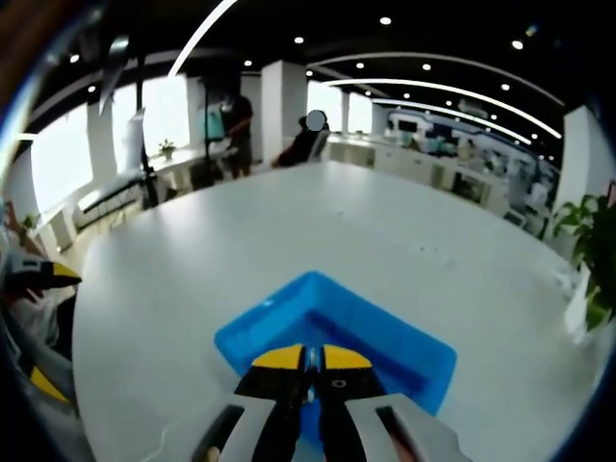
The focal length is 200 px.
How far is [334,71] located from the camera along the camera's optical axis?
326.7cm

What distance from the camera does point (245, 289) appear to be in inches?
10.19

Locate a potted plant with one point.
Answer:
(592, 261)

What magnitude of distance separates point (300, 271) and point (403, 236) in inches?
9.24

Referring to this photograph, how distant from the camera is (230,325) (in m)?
0.15

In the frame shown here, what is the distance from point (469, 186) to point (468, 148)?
107.0 cm

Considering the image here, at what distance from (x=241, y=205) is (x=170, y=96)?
13.150 ft

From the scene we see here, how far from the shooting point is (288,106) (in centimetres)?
307.4

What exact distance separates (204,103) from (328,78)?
4.14 metres

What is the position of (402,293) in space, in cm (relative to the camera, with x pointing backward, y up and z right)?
(-25.7, -6.8, 12.9)

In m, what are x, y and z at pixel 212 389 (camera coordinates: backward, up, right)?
(-0.140, -0.137, -0.093)

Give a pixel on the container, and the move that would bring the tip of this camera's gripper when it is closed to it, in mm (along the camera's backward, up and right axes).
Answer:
[327,322], offset (-86, -24, 15)

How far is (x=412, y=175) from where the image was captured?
2.14 metres

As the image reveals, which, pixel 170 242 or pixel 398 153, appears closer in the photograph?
pixel 170 242

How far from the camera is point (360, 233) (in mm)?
393

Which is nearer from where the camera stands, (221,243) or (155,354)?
(155,354)

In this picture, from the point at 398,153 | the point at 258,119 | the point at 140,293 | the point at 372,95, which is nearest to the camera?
the point at 140,293

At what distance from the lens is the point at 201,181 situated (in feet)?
6.93

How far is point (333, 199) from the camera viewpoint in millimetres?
541
